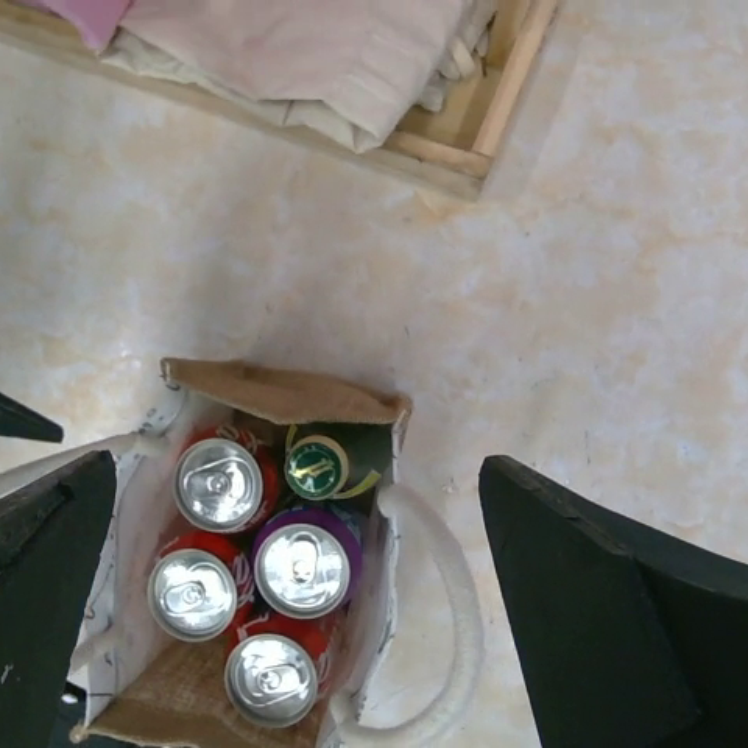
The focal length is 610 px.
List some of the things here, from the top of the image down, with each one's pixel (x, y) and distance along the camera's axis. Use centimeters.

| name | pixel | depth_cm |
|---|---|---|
| beige folded cloth | [345, 70] | 36.1 |
| green bottle | [323, 462] | 33.9 |
| red soda can | [228, 480] | 35.0 |
| purple soda can | [307, 560] | 34.3 |
| red soda can | [201, 585] | 35.1 |
| red soda can | [279, 667] | 34.2 |

